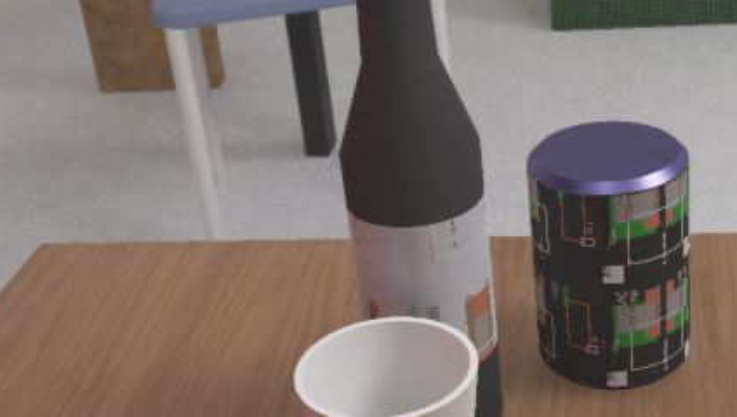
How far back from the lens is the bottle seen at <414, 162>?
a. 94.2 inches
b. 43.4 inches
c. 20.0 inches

c

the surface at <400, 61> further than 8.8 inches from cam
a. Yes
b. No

a

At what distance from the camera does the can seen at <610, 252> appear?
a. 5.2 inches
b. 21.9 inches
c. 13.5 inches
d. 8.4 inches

b

